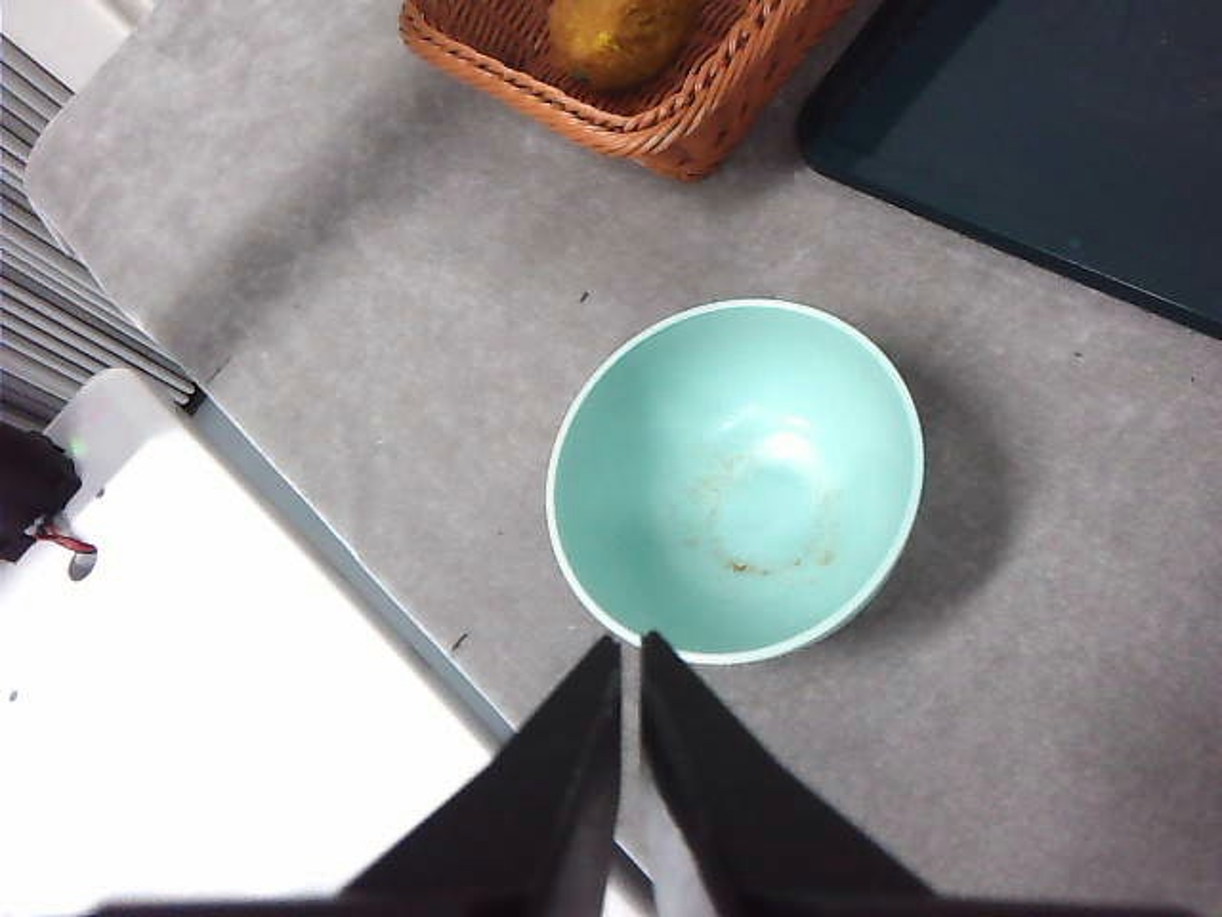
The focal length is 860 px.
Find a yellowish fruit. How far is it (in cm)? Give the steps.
Pixel: (617, 35)
Edges: (550, 45), (682, 45)
Span in pixels = 682 - 550 = 132 px
Physical span: about 6.0 cm
Depth = focal length * physical span / span in pixels = 860 * 6.0 / 132 = 39.1 cm
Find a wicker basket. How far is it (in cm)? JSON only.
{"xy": [707, 96], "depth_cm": 32.1}
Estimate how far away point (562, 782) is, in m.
0.082
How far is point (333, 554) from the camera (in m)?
0.380
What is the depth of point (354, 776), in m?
0.333
